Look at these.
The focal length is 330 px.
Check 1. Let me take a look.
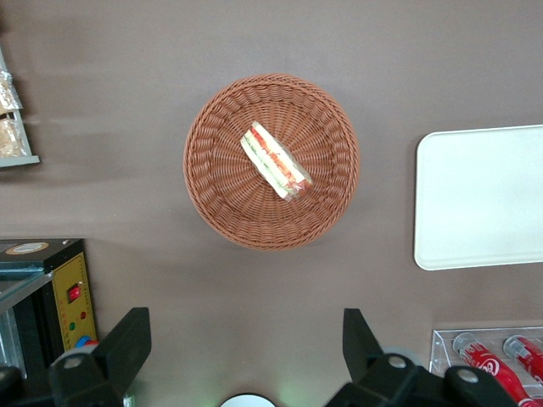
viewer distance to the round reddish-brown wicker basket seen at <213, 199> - 23 inches
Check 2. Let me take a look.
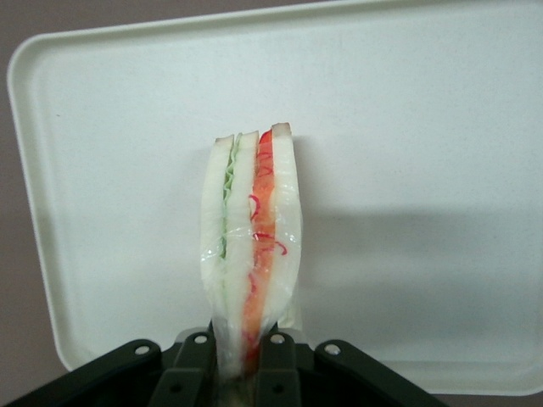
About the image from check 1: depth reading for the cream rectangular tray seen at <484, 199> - 24 inches
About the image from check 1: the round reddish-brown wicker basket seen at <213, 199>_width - 12 inches
